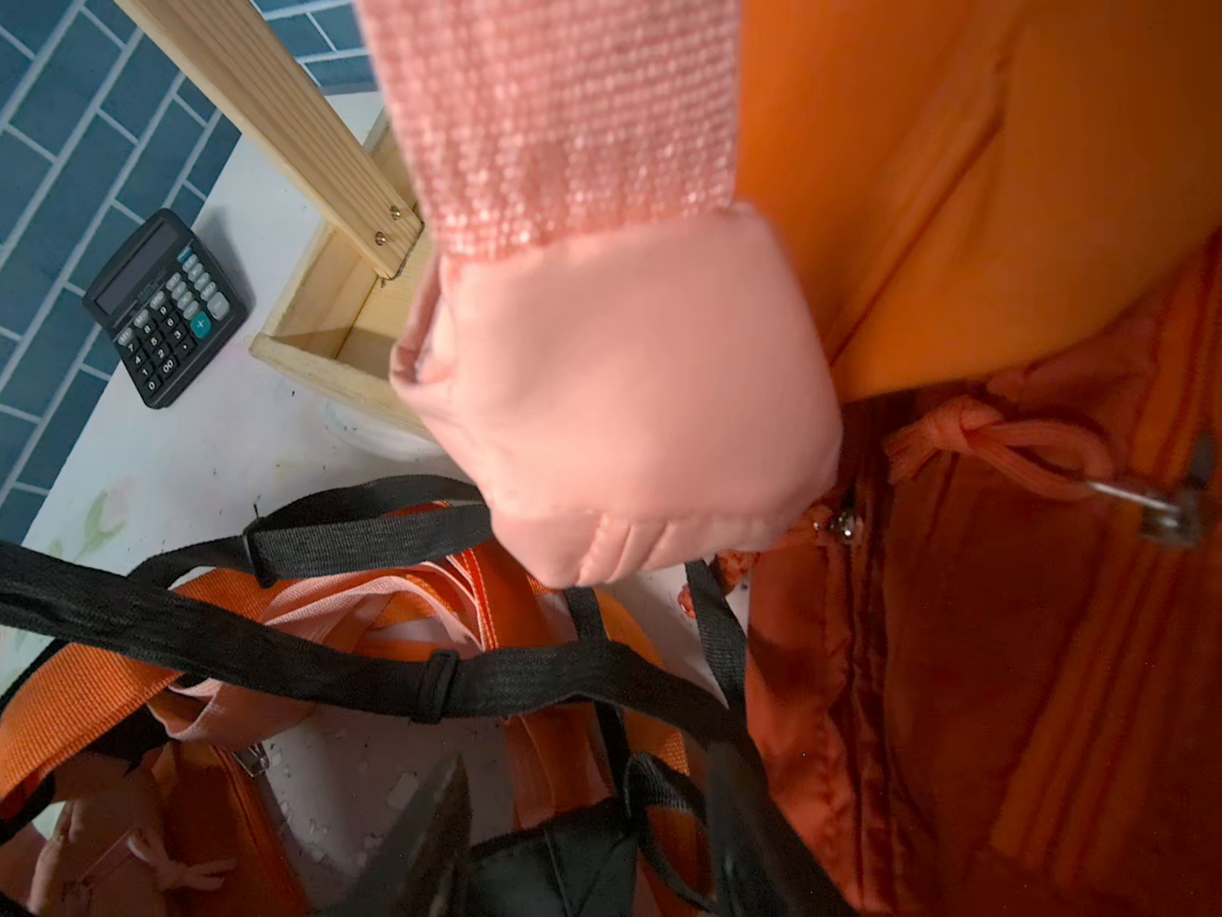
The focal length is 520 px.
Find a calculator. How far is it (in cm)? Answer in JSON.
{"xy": [162, 297], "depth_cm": 45.6}
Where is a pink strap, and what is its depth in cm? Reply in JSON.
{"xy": [559, 109], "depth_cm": 4.8}
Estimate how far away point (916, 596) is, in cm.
13.5
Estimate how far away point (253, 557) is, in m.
0.25
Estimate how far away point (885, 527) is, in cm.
15.8
